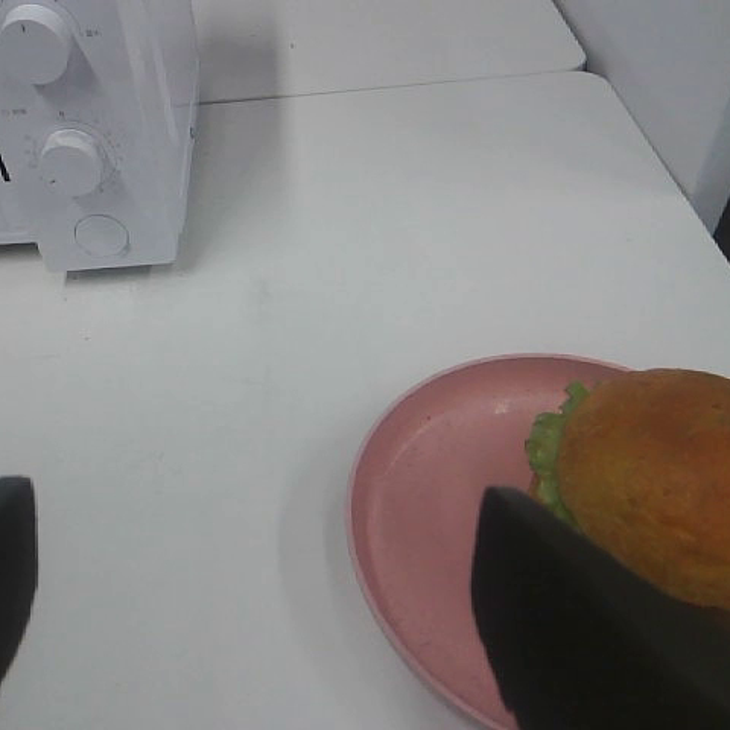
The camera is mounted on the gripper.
The depth of the burger is 31 centimeters.
Distance from the claw tips to the pink plate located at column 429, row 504 is estimated at 29 centimeters.
From the hand's current position, the burger is to the right.
